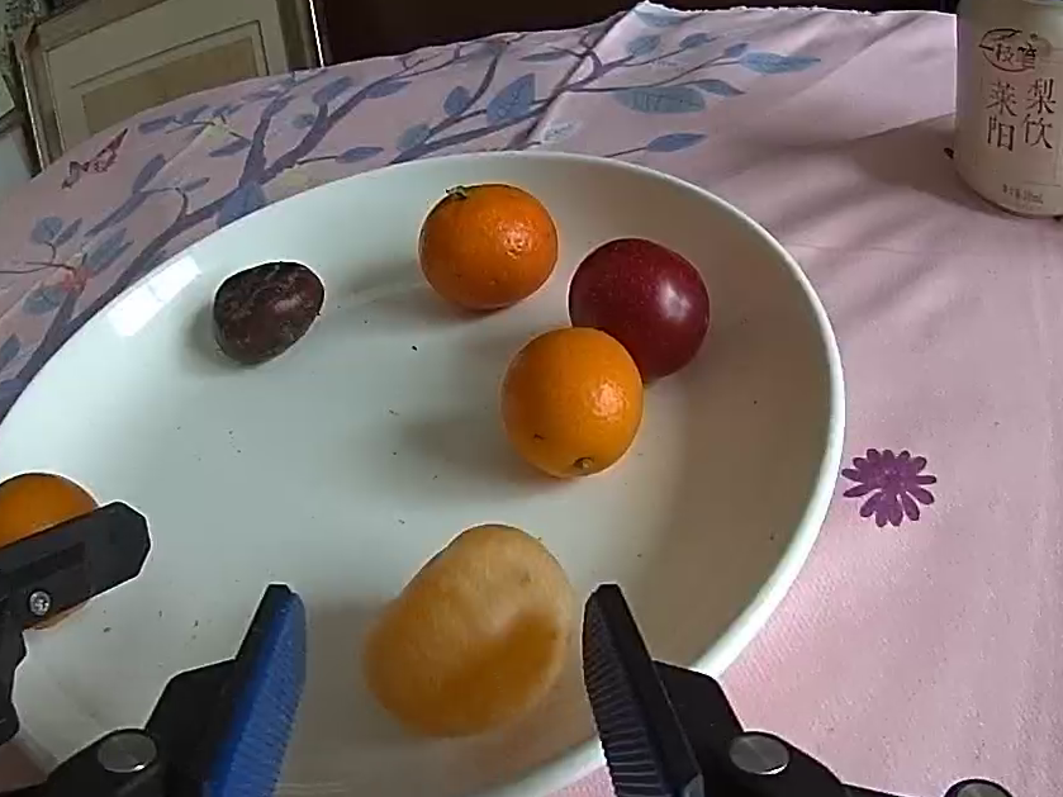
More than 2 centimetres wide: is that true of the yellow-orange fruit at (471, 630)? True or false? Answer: true
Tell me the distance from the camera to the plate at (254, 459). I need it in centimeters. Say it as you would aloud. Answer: twenty-four centimetres
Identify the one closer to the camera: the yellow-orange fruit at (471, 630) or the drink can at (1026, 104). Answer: the yellow-orange fruit
